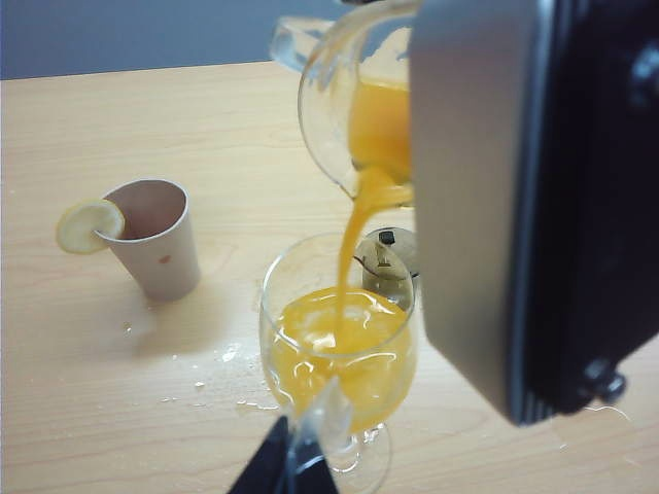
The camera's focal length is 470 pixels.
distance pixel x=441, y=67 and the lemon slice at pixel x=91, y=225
361 mm

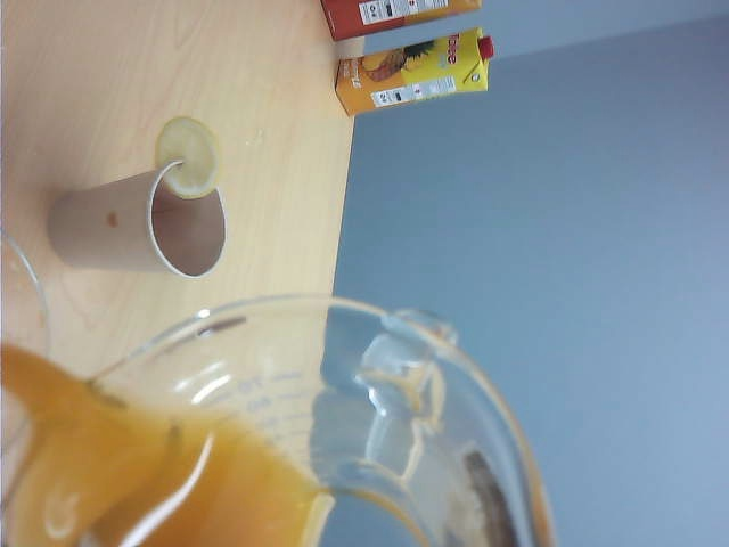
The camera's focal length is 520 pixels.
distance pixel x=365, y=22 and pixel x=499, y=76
1449 mm

